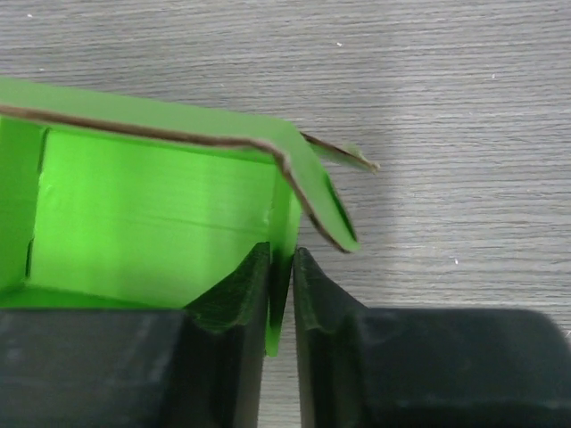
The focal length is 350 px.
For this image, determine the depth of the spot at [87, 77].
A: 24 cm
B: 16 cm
B

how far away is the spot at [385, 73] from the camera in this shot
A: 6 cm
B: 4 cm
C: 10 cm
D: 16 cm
D

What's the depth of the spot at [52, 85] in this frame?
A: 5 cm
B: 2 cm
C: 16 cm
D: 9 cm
C

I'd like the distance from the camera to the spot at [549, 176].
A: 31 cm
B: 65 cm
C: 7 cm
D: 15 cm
D

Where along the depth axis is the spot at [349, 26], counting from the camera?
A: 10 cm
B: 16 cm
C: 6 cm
B

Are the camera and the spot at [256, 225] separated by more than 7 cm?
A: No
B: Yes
B

